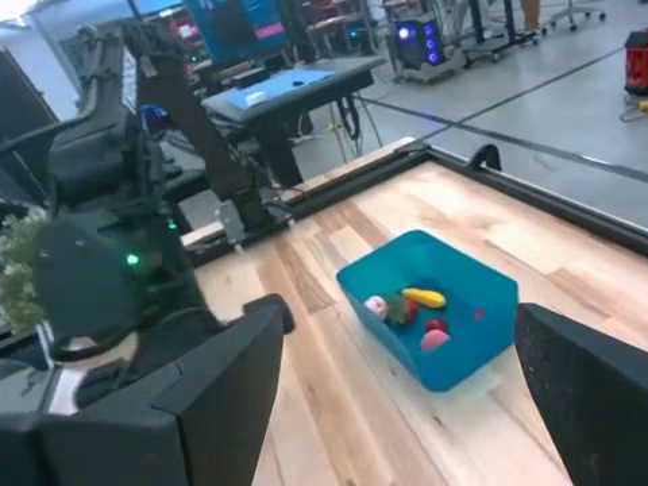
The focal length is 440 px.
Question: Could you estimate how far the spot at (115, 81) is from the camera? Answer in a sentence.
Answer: Looking through the camera, the spot at (115, 81) is about 40.5 cm away.

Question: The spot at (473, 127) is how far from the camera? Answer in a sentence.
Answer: The spot at (473, 127) appears at a camera distance of 338.5 cm.

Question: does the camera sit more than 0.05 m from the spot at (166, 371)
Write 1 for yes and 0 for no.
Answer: 1

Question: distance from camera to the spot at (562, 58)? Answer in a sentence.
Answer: Relative to the camera, the spot at (562, 58) sits at a depth of 404.5 cm.

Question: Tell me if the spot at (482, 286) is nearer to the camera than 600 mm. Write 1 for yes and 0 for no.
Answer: 1

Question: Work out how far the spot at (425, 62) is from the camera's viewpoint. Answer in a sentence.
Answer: The distance from the camera to the spot at (425, 62) is 486.7 cm.

